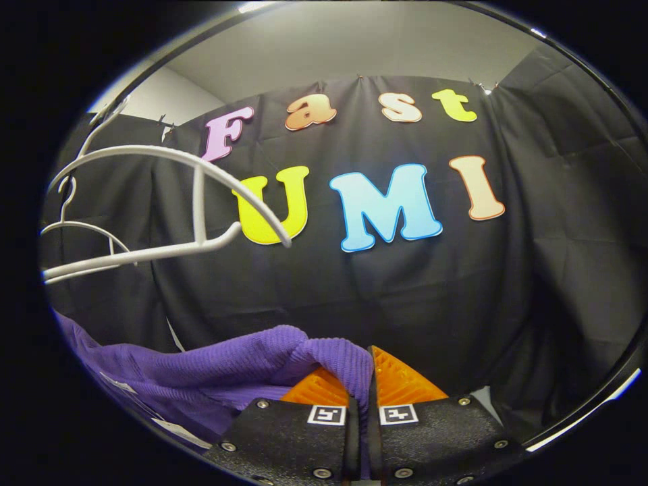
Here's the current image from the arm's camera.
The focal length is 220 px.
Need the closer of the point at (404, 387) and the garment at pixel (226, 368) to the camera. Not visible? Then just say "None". The point at (404, 387)
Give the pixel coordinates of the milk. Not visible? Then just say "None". None
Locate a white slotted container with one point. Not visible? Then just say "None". None
